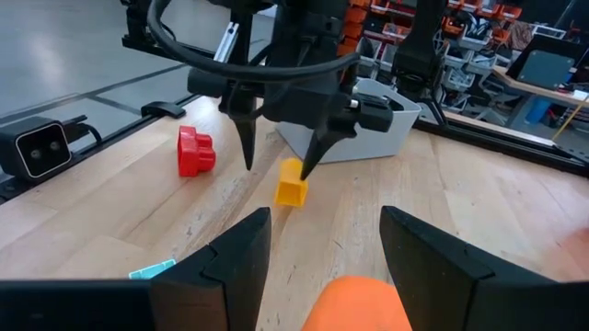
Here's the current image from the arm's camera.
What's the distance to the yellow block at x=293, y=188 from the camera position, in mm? 314 mm
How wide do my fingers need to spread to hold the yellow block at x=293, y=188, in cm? 3.2 cm
